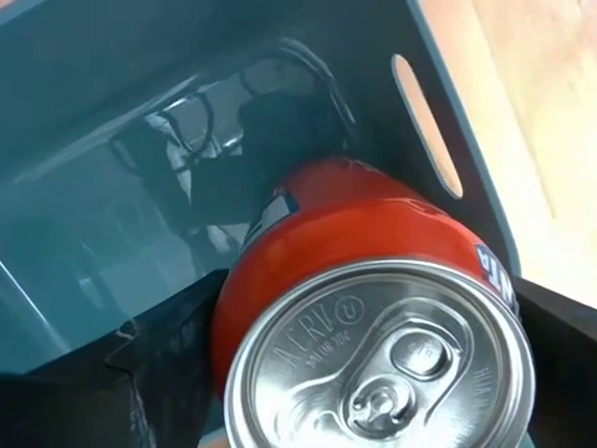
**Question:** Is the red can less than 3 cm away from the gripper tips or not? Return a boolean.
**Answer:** false

